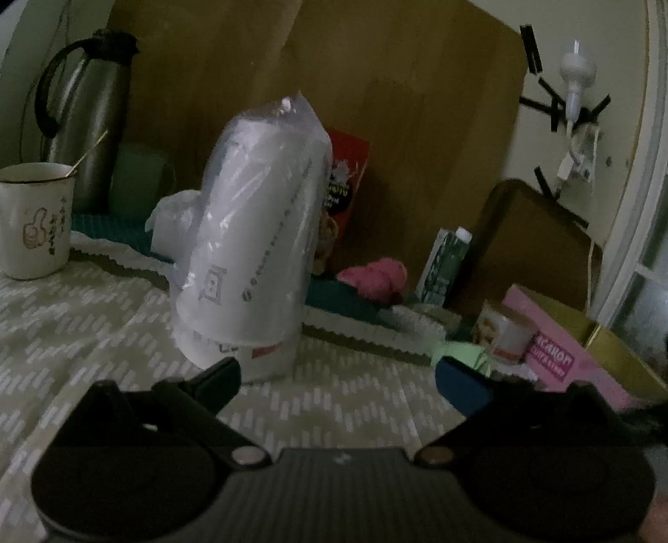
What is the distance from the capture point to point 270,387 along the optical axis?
0.18 m

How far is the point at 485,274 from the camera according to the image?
512 mm

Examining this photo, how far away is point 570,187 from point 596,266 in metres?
0.18

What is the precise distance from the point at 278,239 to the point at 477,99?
0.45m

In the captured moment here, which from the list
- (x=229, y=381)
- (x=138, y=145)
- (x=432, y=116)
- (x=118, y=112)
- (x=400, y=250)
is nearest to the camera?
(x=229, y=381)

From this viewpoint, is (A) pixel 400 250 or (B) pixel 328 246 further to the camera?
(A) pixel 400 250

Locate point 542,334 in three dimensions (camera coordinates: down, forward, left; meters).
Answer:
(0.078, 0.335, -0.263)

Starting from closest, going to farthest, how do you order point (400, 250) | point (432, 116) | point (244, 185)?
point (244, 185)
point (432, 116)
point (400, 250)

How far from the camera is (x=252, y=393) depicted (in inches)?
6.83

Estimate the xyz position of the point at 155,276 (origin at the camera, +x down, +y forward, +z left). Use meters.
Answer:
(0.003, 0.245, 0.155)

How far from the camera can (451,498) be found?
1.51 inches

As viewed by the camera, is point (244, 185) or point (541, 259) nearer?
point (244, 185)

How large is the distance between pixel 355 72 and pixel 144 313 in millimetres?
416

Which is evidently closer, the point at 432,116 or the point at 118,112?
the point at 118,112

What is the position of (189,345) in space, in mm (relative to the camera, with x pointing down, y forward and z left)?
(43, 173, 87)

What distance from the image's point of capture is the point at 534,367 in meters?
0.33

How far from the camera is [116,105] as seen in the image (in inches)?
12.02

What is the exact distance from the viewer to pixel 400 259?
1.654ft

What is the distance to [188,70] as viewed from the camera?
37.5 cm

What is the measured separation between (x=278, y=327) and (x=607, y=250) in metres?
0.76

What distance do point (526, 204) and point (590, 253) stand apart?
0.16 meters

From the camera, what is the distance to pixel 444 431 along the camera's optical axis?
0.19 metres

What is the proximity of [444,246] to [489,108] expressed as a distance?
251 millimetres
